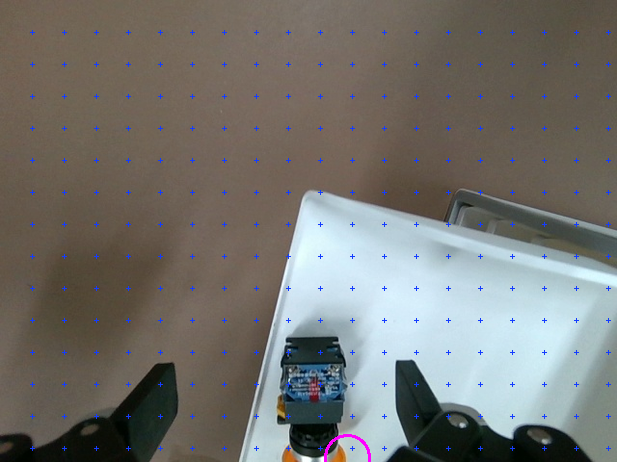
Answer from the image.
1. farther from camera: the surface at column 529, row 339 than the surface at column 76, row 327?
no
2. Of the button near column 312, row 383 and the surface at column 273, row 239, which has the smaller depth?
Should be the button near column 312, row 383.
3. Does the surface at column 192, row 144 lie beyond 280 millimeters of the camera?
yes
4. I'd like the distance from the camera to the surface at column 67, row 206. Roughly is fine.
About 408 millimeters.
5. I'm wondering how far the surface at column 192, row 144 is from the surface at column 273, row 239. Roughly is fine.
Best guess: 134 millimeters.
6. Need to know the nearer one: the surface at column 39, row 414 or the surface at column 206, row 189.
The surface at column 206, row 189, by the look of it.
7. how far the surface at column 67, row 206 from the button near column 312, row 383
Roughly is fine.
I get 353 millimeters.
